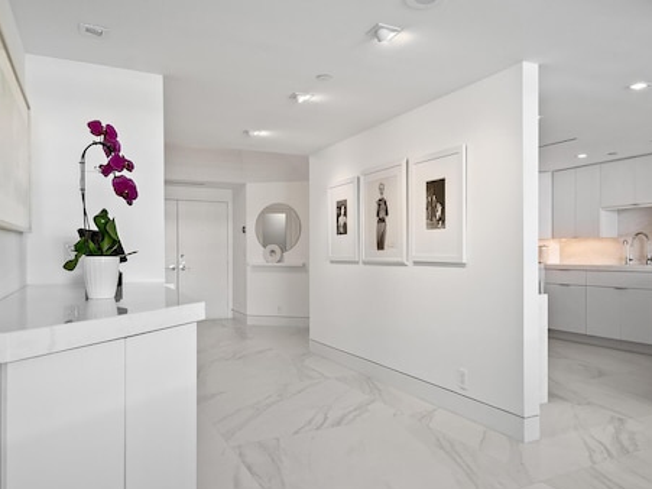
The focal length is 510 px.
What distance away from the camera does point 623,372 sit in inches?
178

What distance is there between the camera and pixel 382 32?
2.58 m

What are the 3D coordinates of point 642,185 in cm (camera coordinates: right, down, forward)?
(371, -69, 566)

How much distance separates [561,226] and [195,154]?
5.33m

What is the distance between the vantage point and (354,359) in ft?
15.8

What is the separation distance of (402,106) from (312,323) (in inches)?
108

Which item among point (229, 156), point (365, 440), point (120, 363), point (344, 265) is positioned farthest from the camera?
point (229, 156)

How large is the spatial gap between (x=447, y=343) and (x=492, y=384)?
49cm

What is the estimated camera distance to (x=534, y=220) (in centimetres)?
302

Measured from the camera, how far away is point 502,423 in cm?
304

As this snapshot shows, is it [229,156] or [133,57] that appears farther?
[229,156]

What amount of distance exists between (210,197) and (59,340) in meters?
7.57

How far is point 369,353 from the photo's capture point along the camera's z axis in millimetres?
4567

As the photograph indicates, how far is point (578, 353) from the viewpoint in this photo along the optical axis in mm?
5431

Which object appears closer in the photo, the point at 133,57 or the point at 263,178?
the point at 133,57

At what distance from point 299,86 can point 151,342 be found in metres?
2.43

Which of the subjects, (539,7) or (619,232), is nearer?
(539,7)

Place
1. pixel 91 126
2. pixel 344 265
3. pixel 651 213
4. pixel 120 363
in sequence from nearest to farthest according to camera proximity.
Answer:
pixel 120 363, pixel 91 126, pixel 344 265, pixel 651 213

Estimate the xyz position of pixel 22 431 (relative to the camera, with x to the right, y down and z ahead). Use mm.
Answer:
(-697, 434, 1222)

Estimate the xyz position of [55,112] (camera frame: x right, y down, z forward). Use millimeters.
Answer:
(-1578, -774, 3163)

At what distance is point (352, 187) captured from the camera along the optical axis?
4.89m

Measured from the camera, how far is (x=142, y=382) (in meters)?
1.56

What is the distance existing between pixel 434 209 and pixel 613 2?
179 centimetres
